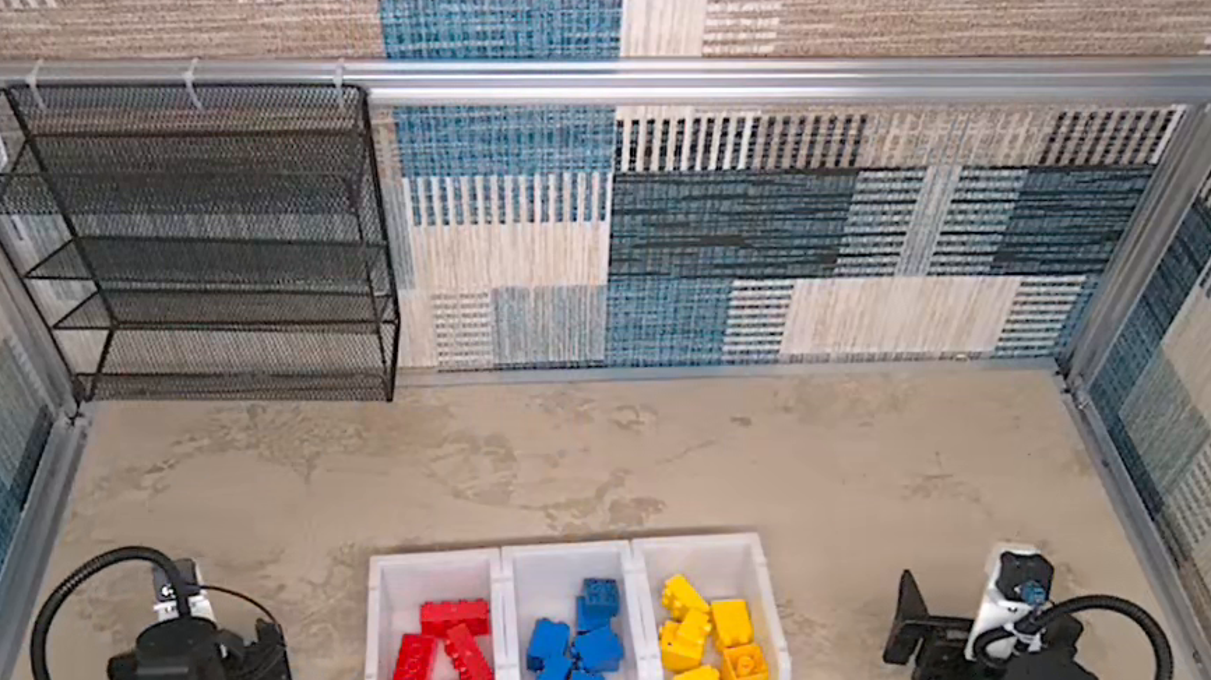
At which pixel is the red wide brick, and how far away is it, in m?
(439, 617), 0.995 m
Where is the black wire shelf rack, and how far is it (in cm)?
(179, 242), 111.8 cm
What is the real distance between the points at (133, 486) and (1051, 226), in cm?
101.6
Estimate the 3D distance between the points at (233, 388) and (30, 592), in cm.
31.8
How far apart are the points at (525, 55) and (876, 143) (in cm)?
36.0
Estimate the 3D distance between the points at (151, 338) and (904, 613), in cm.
85.9
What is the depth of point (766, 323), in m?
1.229
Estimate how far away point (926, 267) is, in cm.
116.6
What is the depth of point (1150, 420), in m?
1.149
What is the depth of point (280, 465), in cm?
115.6
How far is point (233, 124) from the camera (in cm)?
100.8
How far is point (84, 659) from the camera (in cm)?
102.1
